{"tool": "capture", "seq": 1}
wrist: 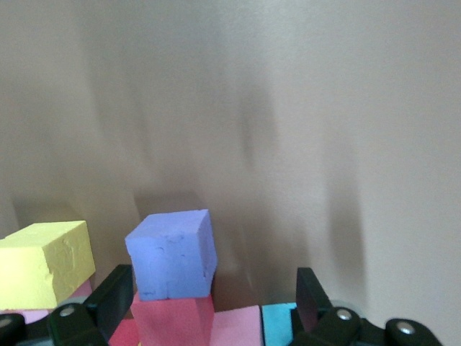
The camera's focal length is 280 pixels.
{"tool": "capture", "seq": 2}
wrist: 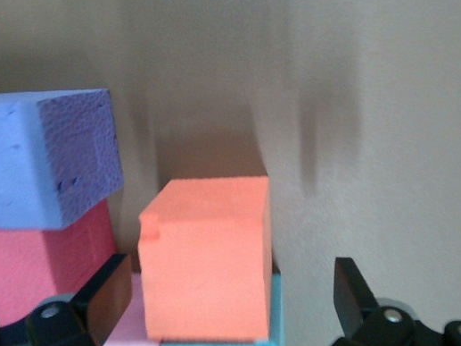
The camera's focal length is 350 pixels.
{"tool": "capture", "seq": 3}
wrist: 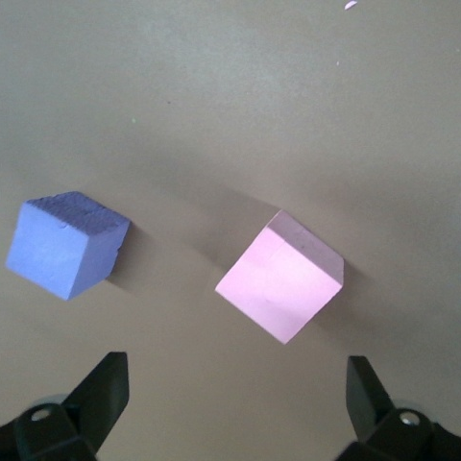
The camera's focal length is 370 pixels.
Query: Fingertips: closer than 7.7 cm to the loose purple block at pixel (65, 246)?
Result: no
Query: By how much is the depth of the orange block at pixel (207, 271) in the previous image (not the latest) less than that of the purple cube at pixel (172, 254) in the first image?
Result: 7.8 cm
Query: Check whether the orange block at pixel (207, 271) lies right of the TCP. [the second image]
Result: no
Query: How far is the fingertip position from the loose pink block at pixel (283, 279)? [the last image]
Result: 9.1 cm
